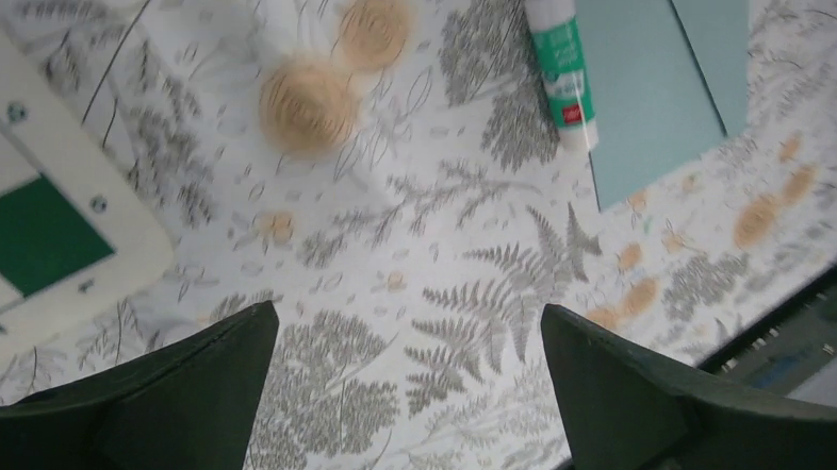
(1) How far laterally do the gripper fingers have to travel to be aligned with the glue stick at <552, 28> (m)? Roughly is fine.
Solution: Right: 0.06 m
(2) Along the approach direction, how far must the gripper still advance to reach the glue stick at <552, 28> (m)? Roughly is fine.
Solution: Approx. 0.12 m
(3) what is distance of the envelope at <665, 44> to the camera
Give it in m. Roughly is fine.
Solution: Approx. 0.23 m
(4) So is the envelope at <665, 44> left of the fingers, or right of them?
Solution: Right
